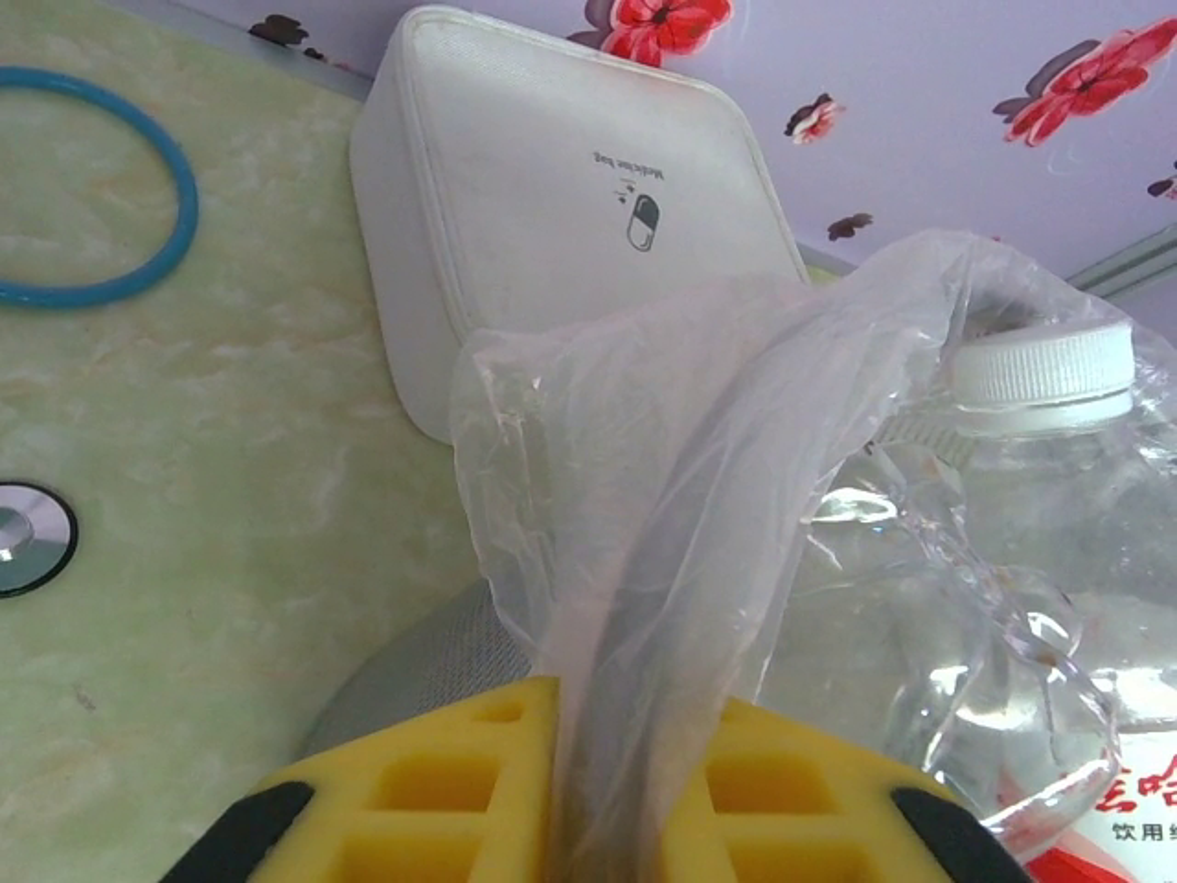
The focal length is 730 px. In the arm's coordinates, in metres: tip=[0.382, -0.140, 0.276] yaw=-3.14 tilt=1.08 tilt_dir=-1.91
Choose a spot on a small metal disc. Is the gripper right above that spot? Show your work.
Small metal disc: pixel (39, 525)
Going straight down, the gripper lands at: (596, 666)
Gap right in the image: about -0.098 m
Gap up in the image: about 0.076 m
Image right, in the arm's axes = (cos(yaw), sin(yaw)) = (cos(-3.14), sin(-3.14)) = (-1.000, -0.002)
Image up, in the arm's axes = (-sin(yaw), cos(yaw)) = (0.002, -1.000)
Move = gap right * image right + gap up * image up = -0.098 * (-1.000, -0.002) + 0.076 * (0.002, -1.000) = (0.098, -0.076) m
Target = tip + move = (0.382, -0.140) + (0.098, -0.076) = (0.480, -0.216) m
Length of the move = sqrt(0.098^2 + (-0.076)^2) = 0.124 m
Lined up (within 0.02 m)? 0.124 >= 0.02, so no
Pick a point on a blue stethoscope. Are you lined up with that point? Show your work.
Blue stethoscope: pixel (177, 157)
Going straight down, the gripper lands at: (596, 666)
Gap right in the image: about -0.100 m
Gap up in the image: about 0.269 m
Image right, in the arm's axes = (cos(yaw), sin(yaw)) = (cos(-3.14), sin(-3.14)) = (-1.000, -0.002)
Image up, in the arm's axes = (-sin(yaw), cos(yaw)) = (0.002, -1.000)
Move = gap right * image right + gap up * image up = -0.100 * (-1.000, -0.002) + 0.269 * (0.002, -1.000) = (0.101, -0.269) m
Target = tip + move = (0.382, -0.140) + (0.101, -0.269) = (0.483, -0.409) m
Length of the move = sqrt(0.101^2 + (-0.269)^2) = 0.287 m
Lined up (within 0.02 m)? 0.287 >= 0.02, so no
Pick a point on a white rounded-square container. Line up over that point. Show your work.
White rounded-square container: pixel (548, 183)
Going straight down, the gripper lands at: (596, 666)
Gap right in the image: about 0.067 m, after correcting for the viewing angle (in raw pixels, the point is left of the landing spot)
Gap up in the image: about 0.271 m
Image right, in the arm's axes = (cos(yaw), sin(yaw)) = (cos(-3.14), sin(-3.14)) = (-1.000, -0.002)
Image up, in the arm's axes = (-sin(yaw), cos(yaw)) = (0.002, -1.000)
Move = gap right * image right + gap up * image up = 0.067 * (-1.000, -0.002) + 0.271 * (0.002, -1.000) = (-0.066, -0.271) m
Target = tip + move = (0.382, -0.140) + (-0.066, -0.271) = (0.316, -0.411) m
Length of the move = sqrt((-0.066)^2 + (-0.271)^2) = 0.279 m
Lined up before moving (within 0.02 m)? 0.279 >= 0.02, so no
